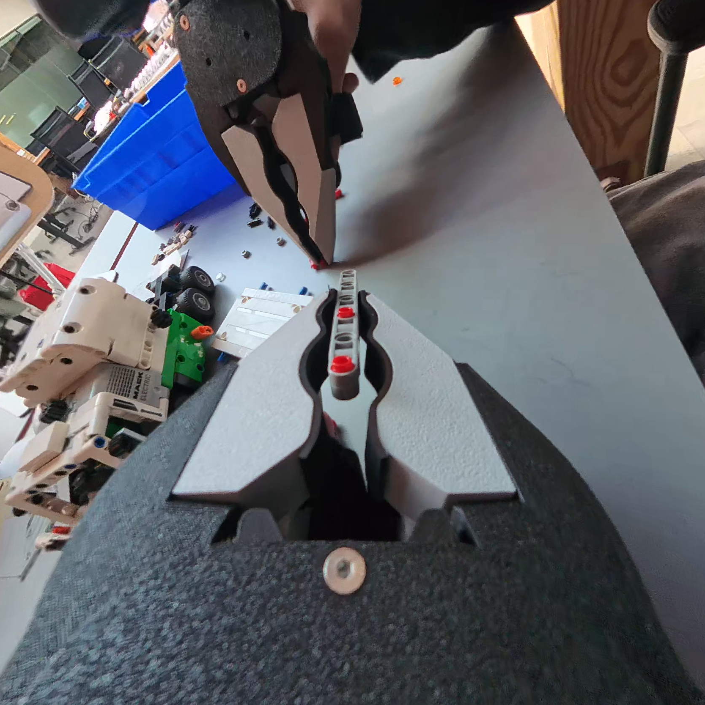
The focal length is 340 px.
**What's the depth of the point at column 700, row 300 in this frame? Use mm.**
~244 mm

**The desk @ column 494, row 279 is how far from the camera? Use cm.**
~17.3 cm

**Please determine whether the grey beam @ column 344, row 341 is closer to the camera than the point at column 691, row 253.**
yes

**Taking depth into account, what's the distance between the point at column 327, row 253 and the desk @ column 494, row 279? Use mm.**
~117 mm

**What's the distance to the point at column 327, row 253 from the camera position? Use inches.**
~9.4 in

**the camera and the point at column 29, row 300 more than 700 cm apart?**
no

